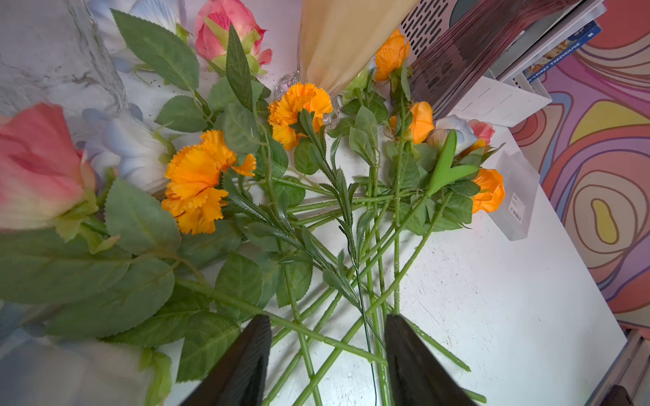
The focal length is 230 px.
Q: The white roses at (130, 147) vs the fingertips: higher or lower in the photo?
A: higher
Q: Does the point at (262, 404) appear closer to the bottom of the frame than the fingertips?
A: yes
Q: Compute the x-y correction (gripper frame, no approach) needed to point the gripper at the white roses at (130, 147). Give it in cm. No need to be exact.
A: 13 cm to the left, 5 cm up
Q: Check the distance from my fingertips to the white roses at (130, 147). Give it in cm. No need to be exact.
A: 17 cm
